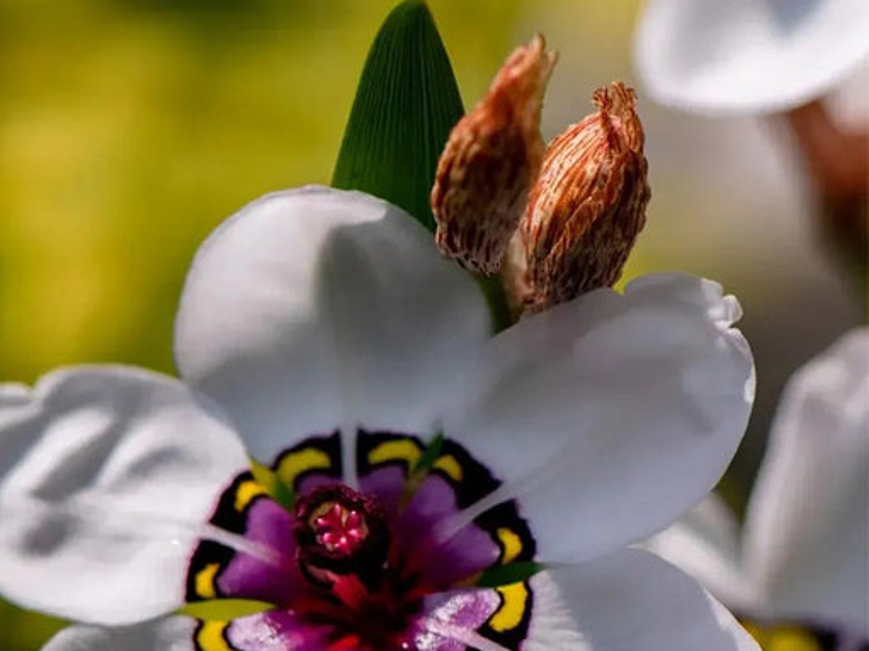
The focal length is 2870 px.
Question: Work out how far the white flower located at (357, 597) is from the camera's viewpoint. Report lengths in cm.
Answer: 18.3 centimetres.

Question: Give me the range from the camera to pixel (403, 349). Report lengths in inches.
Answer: 7.1 inches.

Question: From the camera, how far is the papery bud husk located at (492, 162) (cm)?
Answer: 16.1 centimetres.

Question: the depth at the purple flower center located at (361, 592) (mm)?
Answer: 183 millimetres.

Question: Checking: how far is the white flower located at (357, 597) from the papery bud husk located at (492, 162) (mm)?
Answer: 34 millimetres.

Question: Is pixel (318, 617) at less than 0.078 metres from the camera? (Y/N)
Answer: N.

